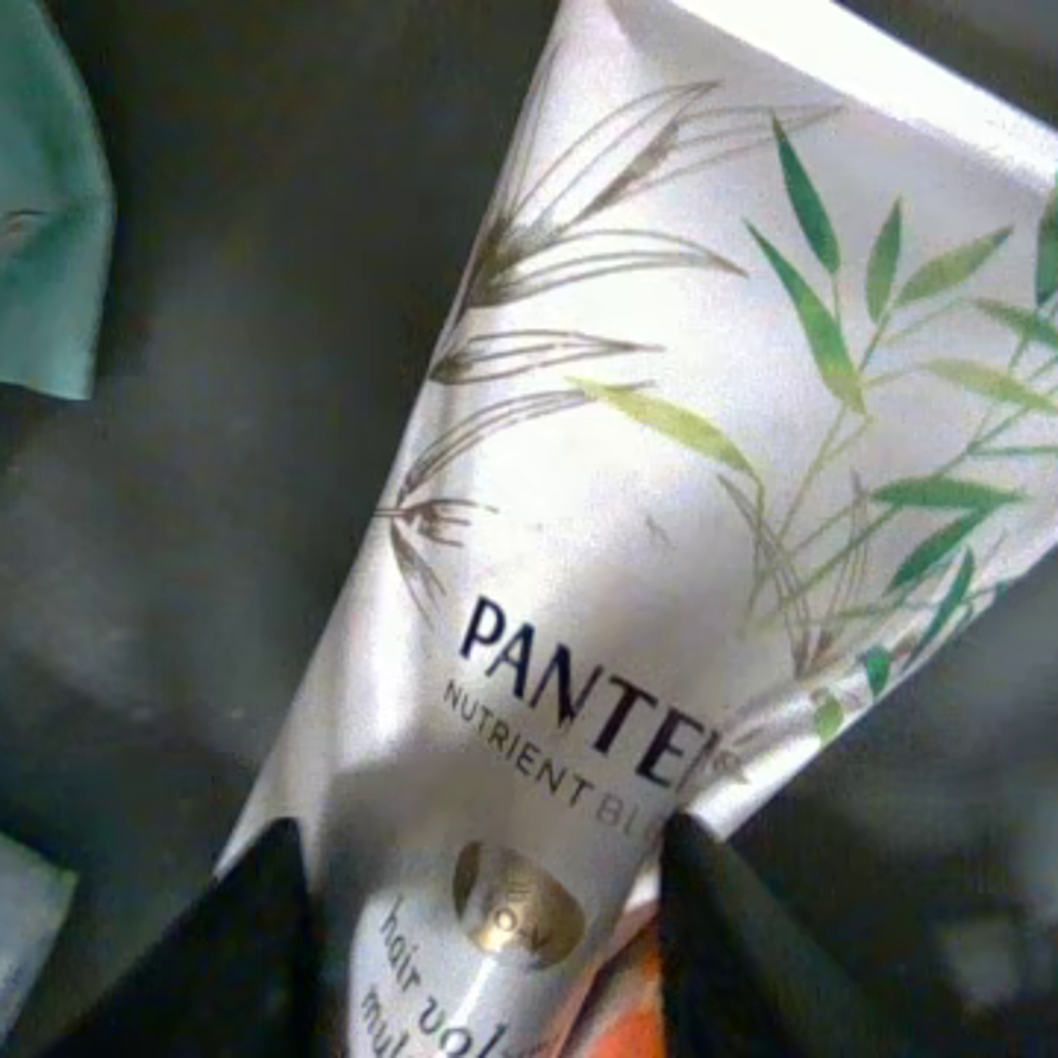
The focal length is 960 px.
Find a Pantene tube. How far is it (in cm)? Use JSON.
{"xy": [730, 504], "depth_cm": 9.4}
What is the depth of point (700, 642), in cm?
9.3
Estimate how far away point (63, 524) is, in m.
0.114
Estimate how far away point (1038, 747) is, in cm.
11.5
